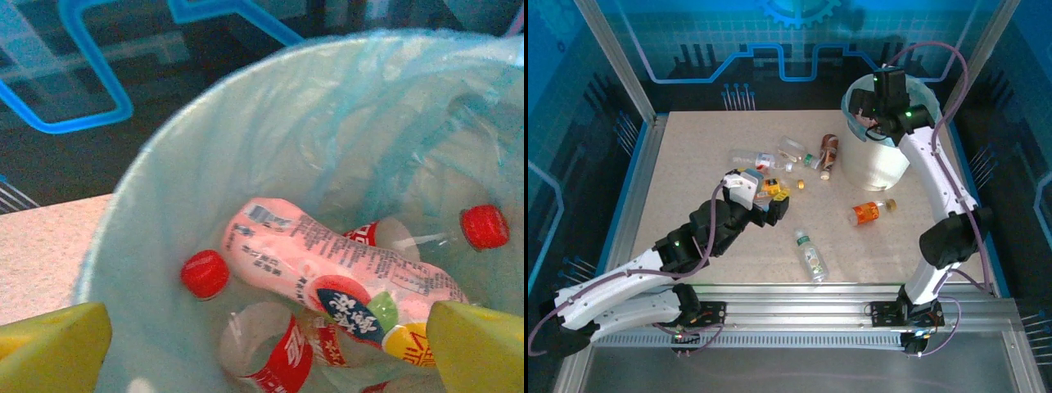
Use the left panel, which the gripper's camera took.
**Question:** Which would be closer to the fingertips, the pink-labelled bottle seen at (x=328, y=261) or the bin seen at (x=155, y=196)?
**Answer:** bin

